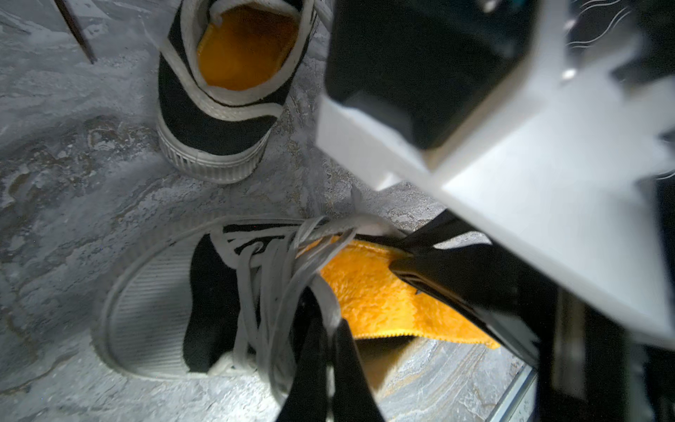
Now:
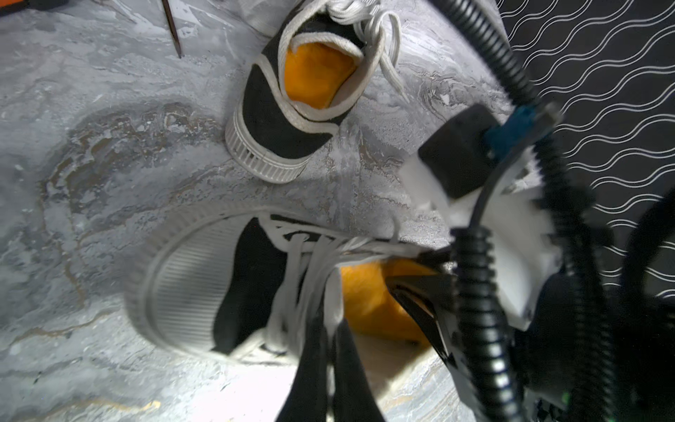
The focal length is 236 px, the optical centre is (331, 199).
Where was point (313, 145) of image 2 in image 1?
[254, 132]
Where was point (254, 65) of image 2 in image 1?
[160, 55]
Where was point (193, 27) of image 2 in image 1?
[101, 23]
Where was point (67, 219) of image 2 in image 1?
[0, 271]
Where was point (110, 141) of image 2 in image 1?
[29, 177]
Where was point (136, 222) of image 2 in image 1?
[78, 258]
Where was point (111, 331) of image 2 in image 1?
[73, 376]
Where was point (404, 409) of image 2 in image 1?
[413, 387]
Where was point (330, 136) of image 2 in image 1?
[274, 118]
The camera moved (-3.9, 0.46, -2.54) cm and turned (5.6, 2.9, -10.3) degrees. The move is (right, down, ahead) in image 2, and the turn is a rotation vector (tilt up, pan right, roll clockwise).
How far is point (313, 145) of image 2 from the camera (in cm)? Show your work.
In image 1: (254, 132)
Lens distortion: small
Corrected for the turn = (254, 132) rotated by (-5.6, -2.9, 10.3) degrees = (254, 142)
Disparity in x = 254 - 313 = -59 px
Pixels from centre = 254 - 331 = -77 px
Depth = (focal length * move right - pixels from centre * move ahead) / disparity = (236 * (-3.9) - (-77) * (-2.54)) / (-59) = (-920.4 - 195.58) / (-59) = -1115.98 / (-59) = 18.9 cm
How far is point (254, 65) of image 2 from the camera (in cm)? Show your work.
In image 1: (160, 55)
Lens distortion: small, but non-square pixels can throw off triangulation
Estimated depth ~ 16.8 cm
